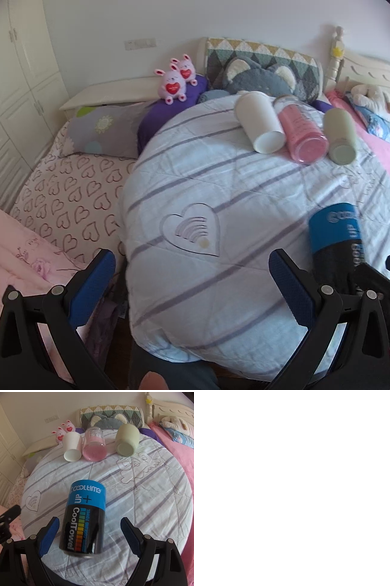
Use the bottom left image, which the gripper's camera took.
[request] What distance is there between the white cup at pixel (72, 448) and the striped quilt at pixel (143, 496)?
[reply] 22.0 cm.
[request] Distance of the green cup at pixel (127, 441) from the lens?
[reply] 21.3 cm.
[request] What is the depth value of the striped quilt at pixel (143, 496)?
[reply] 17.7 cm.
[request] Give me the range from the camera to the white cup at pixel (72, 448).
[reply] 23.8 cm.
[request] Which one is closer up, pixel (90, 514) or pixel (107, 421)?
[reply] Pixel (90, 514).
